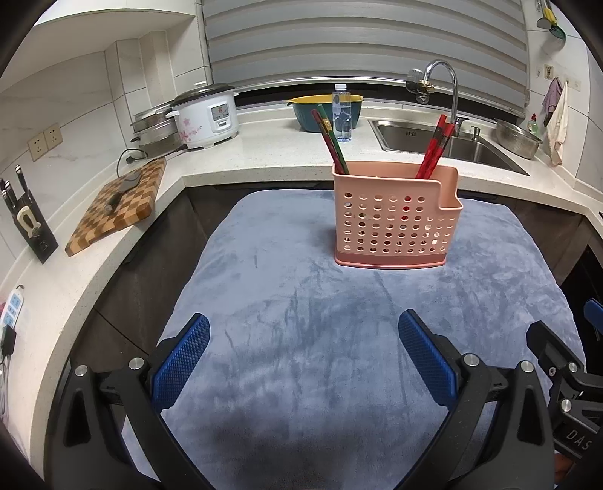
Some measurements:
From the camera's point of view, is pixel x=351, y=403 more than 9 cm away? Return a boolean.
true
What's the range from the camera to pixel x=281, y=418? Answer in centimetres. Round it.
The camera is 19 cm from pixel x=281, y=418.
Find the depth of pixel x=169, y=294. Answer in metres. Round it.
It's about 0.56 m away.
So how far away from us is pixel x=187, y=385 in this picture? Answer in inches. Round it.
I'd estimate 9 in.
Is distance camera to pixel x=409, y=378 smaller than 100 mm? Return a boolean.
false
